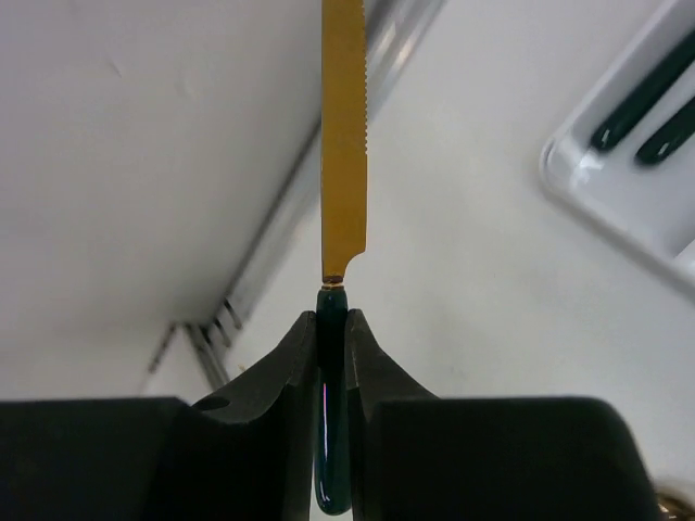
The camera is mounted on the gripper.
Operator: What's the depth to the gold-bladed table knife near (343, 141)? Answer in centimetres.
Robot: The gold-bladed table knife near (343, 141) sits about 13.1 centimetres away.
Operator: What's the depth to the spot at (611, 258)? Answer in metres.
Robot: About 0.235 metres.
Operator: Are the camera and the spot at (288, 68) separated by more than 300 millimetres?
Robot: yep
